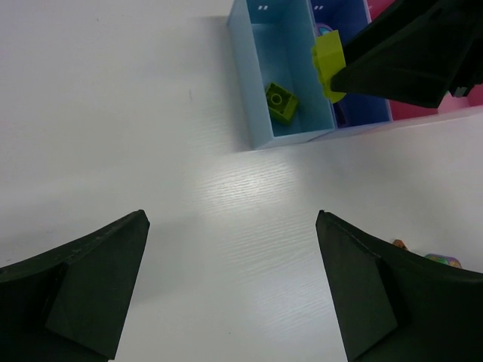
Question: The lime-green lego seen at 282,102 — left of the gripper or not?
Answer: no

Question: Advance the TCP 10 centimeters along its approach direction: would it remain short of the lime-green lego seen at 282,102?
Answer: yes

